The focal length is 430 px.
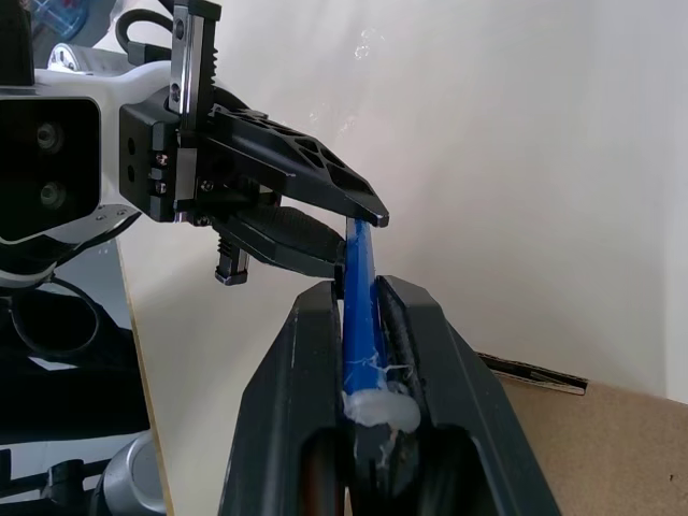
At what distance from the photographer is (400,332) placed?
0.073 m

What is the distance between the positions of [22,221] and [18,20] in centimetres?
5.7

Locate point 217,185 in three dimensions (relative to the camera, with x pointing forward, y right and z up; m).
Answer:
(0.151, -0.043, 0.026)

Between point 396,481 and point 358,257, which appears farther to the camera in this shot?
point 358,257

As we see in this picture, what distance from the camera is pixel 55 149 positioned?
126 millimetres

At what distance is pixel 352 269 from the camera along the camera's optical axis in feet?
0.316

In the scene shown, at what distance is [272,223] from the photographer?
14.4 centimetres

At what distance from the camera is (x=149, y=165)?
135 mm

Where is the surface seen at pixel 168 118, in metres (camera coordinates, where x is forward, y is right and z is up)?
(0.132, -0.053, 0.044)

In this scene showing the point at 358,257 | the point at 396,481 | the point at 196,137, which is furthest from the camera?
the point at 196,137

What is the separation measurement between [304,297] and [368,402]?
3.1cm

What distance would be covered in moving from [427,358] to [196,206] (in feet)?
0.360

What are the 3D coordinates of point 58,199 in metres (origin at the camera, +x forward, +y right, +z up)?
(0.132, -0.088, 0.018)

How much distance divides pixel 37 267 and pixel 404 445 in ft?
0.785

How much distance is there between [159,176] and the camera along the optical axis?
0.448ft

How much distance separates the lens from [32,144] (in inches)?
4.67

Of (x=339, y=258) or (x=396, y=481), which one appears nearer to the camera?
(x=396, y=481)

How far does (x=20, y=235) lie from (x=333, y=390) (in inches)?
4.61

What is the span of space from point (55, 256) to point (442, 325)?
0.224 meters

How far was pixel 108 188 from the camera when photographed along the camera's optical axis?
15.0 cm

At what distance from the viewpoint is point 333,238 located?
13.7cm

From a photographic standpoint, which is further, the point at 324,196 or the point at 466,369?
the point at 324,196

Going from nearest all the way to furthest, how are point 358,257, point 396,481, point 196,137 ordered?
point 396,481 → point 358,257 → point 196,137
